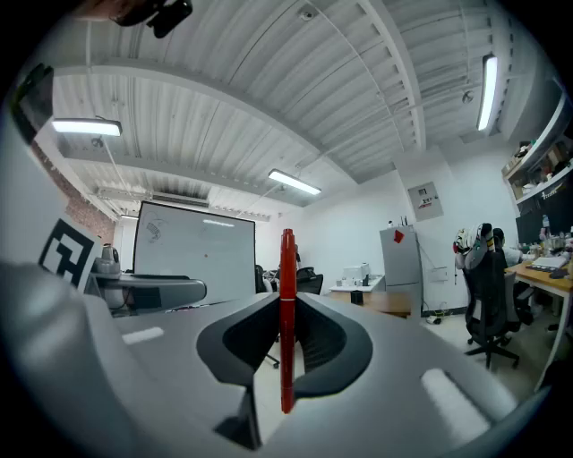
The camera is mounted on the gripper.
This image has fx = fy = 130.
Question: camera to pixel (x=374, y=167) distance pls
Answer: 2.31 meters

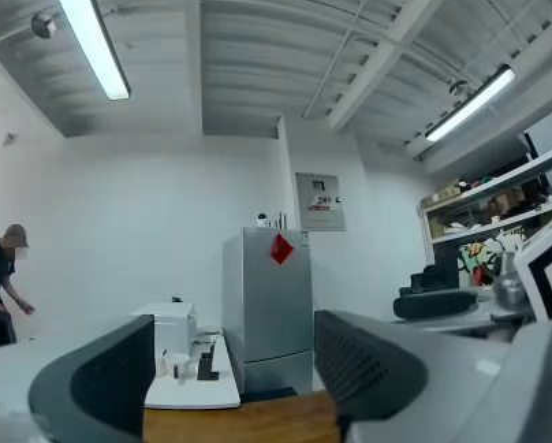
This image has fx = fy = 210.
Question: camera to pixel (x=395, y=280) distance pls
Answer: 2.20 meters

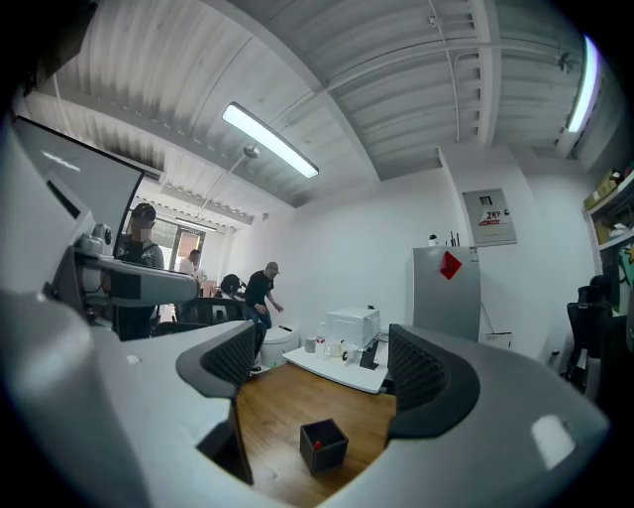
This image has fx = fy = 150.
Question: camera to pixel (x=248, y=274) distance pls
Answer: 3.30 meters

